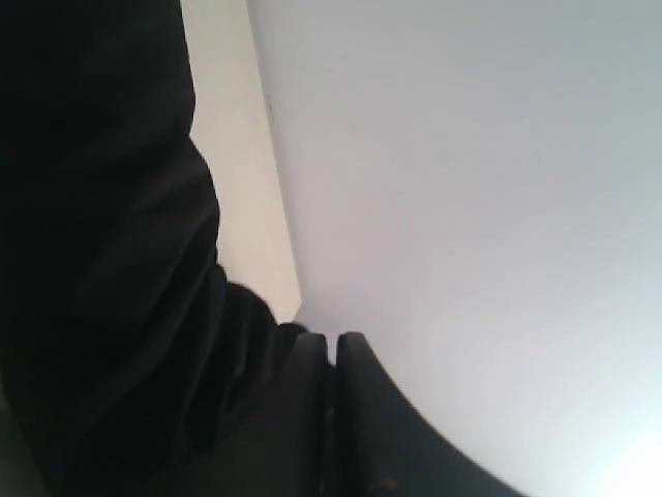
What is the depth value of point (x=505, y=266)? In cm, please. ~63 centimetres
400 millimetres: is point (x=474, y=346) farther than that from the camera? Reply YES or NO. YES
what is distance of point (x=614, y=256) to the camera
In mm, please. ~570 millimetres
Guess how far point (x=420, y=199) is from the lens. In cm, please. ~62 centimetres
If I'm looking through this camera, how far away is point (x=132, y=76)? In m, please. ~0.23 metres
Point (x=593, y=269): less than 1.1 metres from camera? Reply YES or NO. YES
